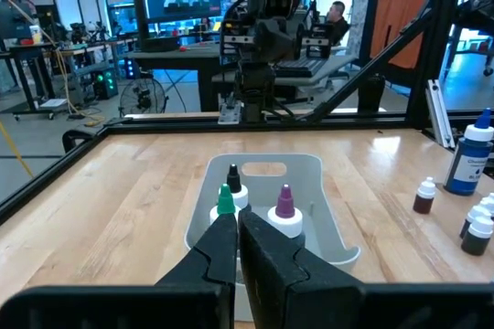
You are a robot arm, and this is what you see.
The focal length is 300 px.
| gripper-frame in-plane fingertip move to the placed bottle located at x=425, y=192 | 27.3 centimeters to the right; 10.5 centimeters down |
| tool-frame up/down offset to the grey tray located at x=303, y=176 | 8.6 centimeters down |
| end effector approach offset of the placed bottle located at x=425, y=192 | 25.1 centimeters |
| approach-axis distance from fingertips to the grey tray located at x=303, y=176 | 25.8 centimeters |
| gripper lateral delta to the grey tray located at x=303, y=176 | 11.3 centimeters to the right |
